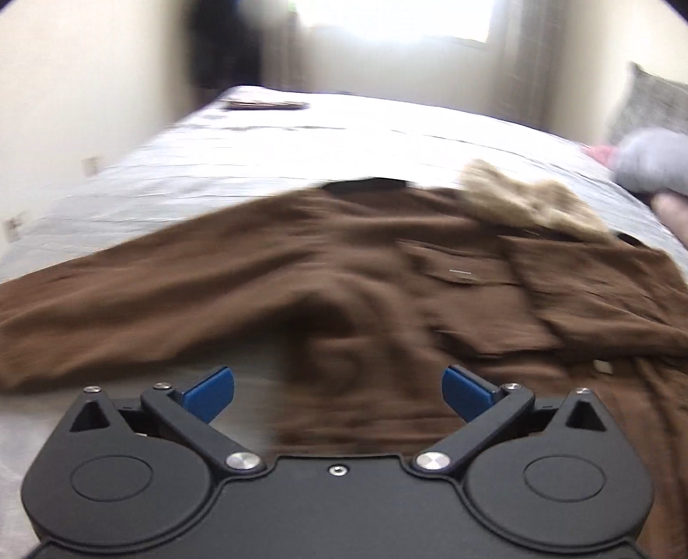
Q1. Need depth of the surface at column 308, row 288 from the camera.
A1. 0.222 m

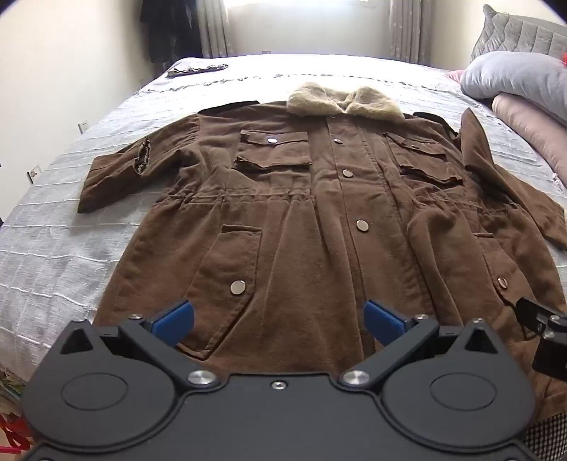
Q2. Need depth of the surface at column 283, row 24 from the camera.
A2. 1.827 m

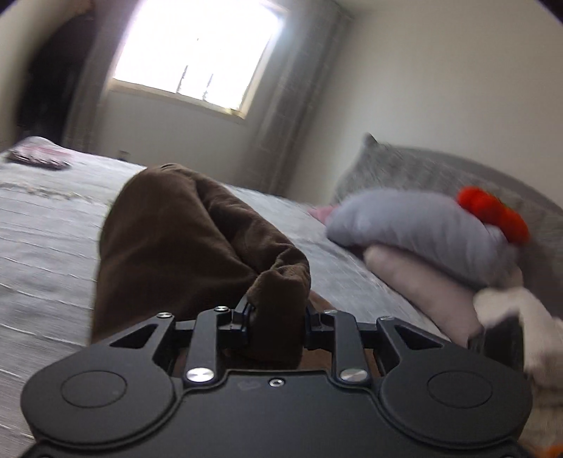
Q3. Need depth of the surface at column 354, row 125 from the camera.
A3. 1.942 m

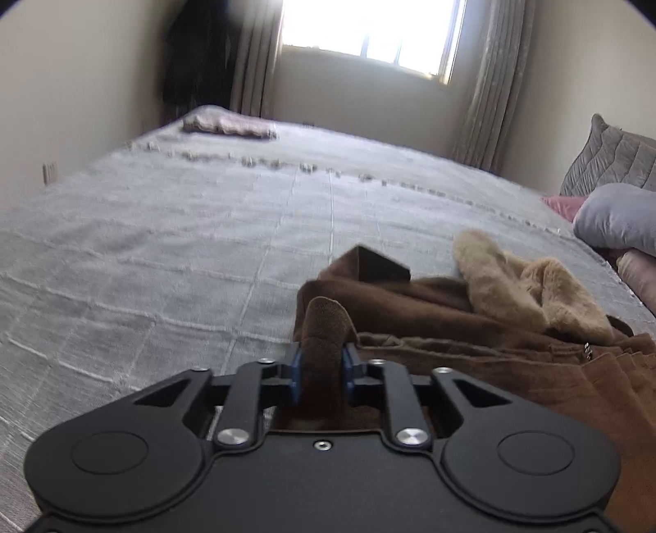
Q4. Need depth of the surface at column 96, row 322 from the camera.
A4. 0.204 m

